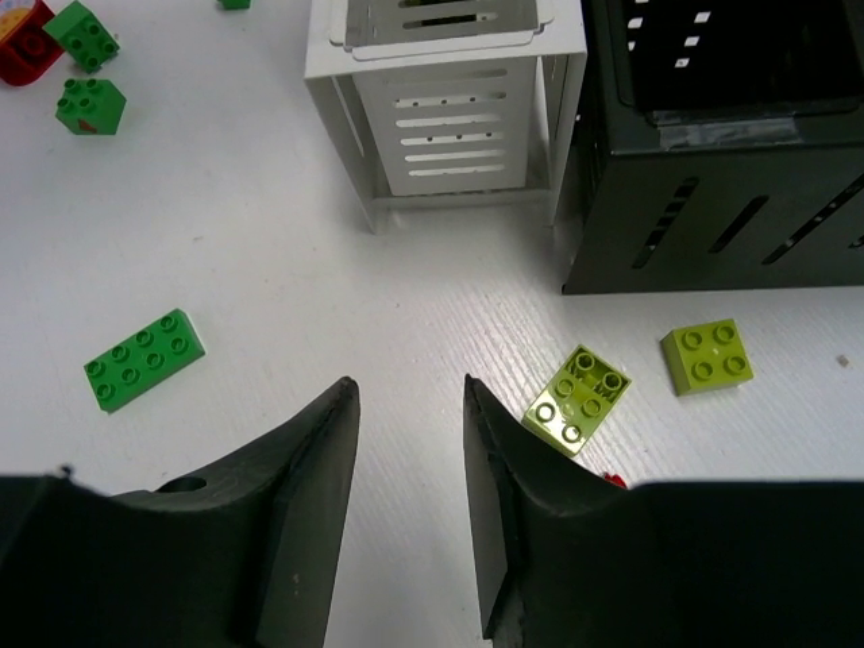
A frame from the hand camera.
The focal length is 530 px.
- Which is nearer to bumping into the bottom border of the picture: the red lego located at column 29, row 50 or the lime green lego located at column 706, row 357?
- The lime green lego
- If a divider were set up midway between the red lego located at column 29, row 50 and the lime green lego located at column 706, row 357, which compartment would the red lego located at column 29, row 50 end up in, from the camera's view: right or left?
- Left
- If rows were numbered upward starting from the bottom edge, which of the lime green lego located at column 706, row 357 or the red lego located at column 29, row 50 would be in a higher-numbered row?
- The red lego
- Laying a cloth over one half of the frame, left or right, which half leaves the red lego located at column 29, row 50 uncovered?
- Right
